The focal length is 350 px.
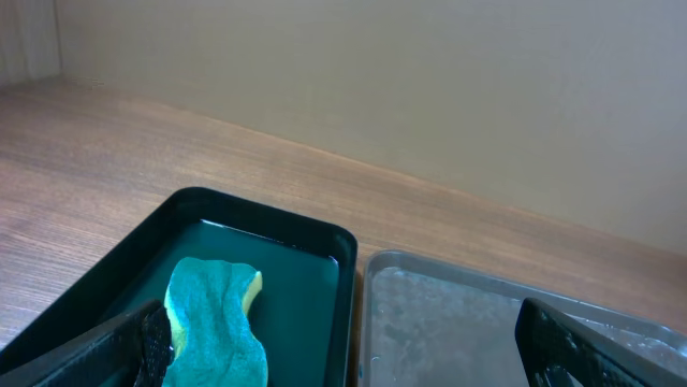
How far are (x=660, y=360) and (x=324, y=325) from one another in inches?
14.84

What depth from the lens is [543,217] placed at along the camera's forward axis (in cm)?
63.2

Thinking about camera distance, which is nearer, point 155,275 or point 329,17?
point 155,275

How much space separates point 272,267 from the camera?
33.9cm

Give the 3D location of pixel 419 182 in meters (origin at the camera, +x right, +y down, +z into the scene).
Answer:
(0.131, -0.021, 0.611)

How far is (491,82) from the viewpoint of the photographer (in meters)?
0.54

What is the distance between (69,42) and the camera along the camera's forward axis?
1.843ft

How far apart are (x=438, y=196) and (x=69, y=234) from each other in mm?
492

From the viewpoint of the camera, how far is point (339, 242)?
36.0 centimetres

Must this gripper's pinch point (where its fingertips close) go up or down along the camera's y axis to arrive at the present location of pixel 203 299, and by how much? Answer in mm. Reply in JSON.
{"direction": "down", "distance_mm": 41}

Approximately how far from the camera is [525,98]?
0.54 meters

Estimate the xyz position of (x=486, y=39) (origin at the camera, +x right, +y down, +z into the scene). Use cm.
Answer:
(20.8, -22.7, 50.7)

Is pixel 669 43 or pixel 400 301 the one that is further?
pixel 669 43

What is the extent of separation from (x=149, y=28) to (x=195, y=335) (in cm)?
51.7

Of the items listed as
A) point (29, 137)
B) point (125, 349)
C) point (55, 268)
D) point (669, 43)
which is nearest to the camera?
point (125, 349)

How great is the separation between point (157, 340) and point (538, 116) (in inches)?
24.07

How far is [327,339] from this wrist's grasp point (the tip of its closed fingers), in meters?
0.21

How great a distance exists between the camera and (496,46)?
1.675 ft

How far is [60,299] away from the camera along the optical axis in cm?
21.3

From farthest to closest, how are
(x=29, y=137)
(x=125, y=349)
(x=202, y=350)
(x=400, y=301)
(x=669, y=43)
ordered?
(x=669, y=43)
(x=29, y=137)
(x=400, y=301)
(x=202, y=350)
(x=125, y=349)

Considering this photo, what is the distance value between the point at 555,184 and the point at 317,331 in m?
0.52

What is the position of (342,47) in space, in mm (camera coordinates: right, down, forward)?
(-3, -223, 530)

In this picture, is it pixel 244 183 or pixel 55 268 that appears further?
pixel 244 183

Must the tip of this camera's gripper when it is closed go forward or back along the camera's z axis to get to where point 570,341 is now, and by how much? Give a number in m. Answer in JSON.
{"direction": "back", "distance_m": 0.024}

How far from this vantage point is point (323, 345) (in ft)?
0.93

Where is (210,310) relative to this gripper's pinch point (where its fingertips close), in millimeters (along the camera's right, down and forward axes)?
(-92, 47, 147)

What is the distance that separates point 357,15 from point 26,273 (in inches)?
18.93
